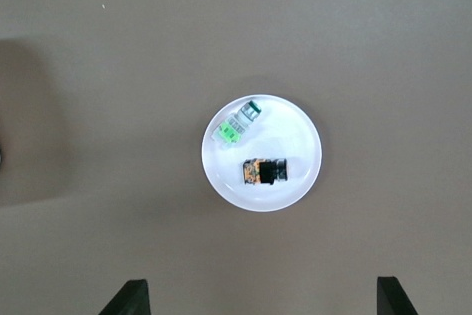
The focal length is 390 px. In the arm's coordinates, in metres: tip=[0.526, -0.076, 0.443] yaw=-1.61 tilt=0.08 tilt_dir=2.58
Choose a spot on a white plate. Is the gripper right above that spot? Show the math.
White plate: pixel (282, 132)
Where the gripper would land: (290, 129)
Offset right in the picture: about -0.012 m
Offset up in the picture: about -0.004 m
Picture right, in the arm's axes = (cos(yaw), sin(yaw)) = (cos(-1.61), sin(-1.61)) = (-0.039, -0.999)
Picture up, in the arm's axes = (-sin(yaw), cos(yaw)) = (0.999, -0.039)
Move = offset right * picture right + offset up * picture up = -0.012 * (-0.039, -0.999) + (-0.004) * (0.999, -0.039) = (-0.004, 0.012) m
Goal = tip + move = (0.526, -0.076) + (-0.004, 0.012) = (0.522, -0.064) m
Length of the move = sqrt((-0.004)^2 + 0.012^2) = 0.013 m
Lined up (within 0.02 m)? 0.013 < 0.02, so yes
